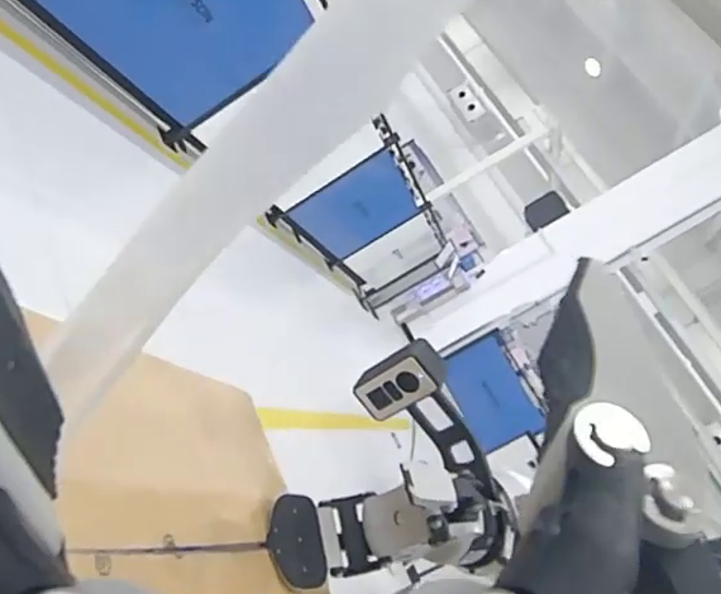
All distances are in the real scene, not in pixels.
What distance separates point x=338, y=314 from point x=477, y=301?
1.89 m
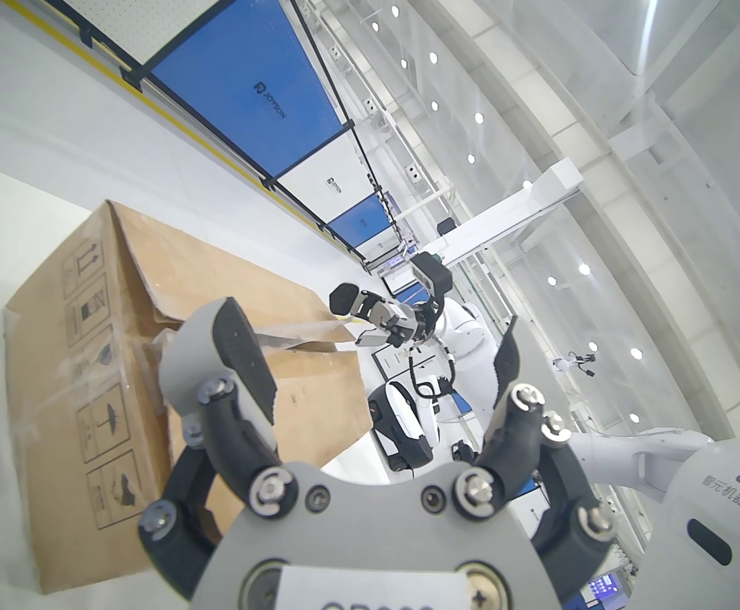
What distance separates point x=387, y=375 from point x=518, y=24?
6.10 m
